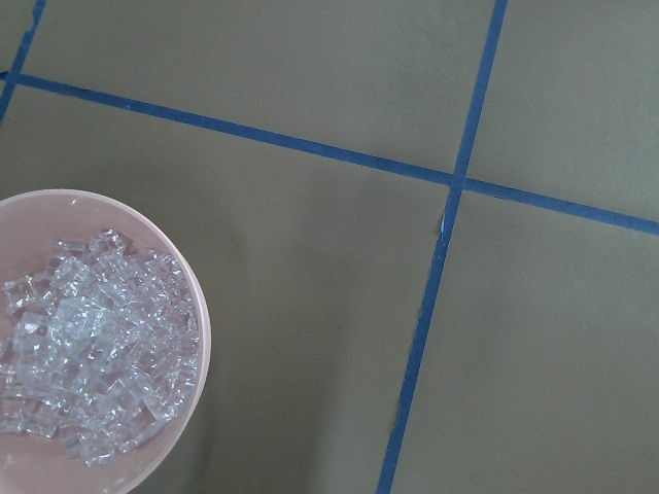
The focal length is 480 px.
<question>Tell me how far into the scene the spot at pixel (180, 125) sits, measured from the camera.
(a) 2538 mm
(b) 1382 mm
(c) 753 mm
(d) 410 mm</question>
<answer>d</answer>
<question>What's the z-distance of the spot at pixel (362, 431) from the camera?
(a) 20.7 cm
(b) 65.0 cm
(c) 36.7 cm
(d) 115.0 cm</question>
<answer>c</answer>
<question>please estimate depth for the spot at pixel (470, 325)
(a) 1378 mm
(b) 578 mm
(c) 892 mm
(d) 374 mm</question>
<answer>d</answer>
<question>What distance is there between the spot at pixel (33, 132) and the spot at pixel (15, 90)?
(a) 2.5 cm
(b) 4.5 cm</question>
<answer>b</answer>
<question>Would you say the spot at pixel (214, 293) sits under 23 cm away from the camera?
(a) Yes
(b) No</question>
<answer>b</answer>
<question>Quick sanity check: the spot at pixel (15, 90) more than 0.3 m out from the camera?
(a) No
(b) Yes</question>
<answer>b</answer>
